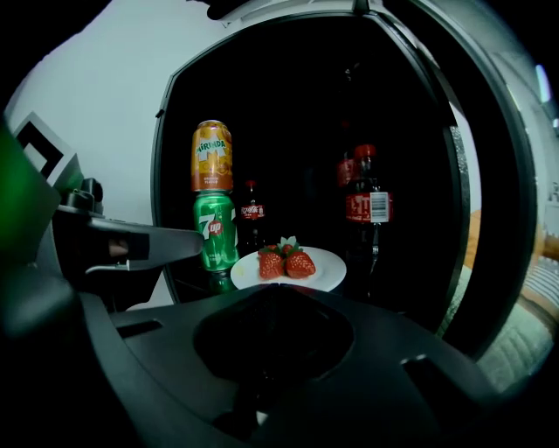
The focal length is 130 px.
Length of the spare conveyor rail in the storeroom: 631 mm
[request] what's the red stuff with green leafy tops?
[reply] Strawberries
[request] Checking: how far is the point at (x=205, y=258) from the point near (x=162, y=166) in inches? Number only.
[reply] 5.7
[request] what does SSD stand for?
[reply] Solid-state drive
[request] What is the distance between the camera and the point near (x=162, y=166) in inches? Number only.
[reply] 5.5
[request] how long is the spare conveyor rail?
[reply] 631 mm
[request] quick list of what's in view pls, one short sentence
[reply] Two stacked drink cans, dark bottles with red caps and a white plate of strawberries, with the gripper in the foreground.
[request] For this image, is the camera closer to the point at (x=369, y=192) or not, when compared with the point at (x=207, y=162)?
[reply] Yes
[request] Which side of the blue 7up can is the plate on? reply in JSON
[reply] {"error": "the 7up can is green, not blue", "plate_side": "right"}
